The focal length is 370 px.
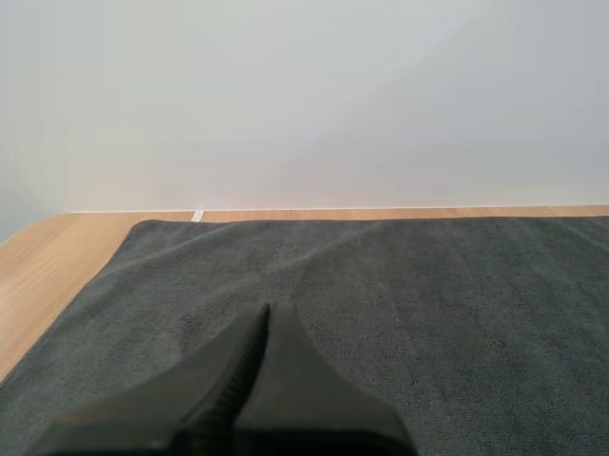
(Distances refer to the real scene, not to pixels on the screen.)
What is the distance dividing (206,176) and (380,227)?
228 mm

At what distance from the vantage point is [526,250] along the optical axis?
0.399 meters

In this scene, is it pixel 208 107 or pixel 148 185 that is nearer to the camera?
pixel 208 107

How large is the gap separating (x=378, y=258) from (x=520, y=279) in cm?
13.8

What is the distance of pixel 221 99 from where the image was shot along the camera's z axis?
0.423m

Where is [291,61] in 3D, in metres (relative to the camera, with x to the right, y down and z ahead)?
(-0.021, -0.180, 0.403)

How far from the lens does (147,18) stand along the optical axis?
0.380 meters

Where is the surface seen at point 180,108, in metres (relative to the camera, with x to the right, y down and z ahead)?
(-0.152, -0.136, 0.428)

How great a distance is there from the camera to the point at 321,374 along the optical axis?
0.072m

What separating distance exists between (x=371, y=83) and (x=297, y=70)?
8.4 centimetres

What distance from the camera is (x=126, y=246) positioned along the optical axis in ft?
1.350

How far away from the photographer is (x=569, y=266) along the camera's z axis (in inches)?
14.72

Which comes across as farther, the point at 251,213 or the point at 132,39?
the point at 251,213

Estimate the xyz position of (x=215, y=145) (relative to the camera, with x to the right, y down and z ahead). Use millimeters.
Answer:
(-116, -98, 452)

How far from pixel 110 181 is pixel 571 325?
524 millimetres

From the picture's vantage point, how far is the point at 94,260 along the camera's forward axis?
39.8 cm

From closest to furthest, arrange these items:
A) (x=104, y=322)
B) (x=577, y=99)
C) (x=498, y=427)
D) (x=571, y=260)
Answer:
(x=498, y=427) → (x=104, y=322) → (x=571, y=260) → (x=577, y=99)

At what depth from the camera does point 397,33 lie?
1.275 ft

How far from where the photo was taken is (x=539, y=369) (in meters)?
0.268

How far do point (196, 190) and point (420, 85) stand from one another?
0.993 ft

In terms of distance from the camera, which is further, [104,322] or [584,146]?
[584,146]

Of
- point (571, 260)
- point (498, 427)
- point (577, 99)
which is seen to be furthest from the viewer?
point (577, 99)

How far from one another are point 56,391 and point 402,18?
1.475 feet
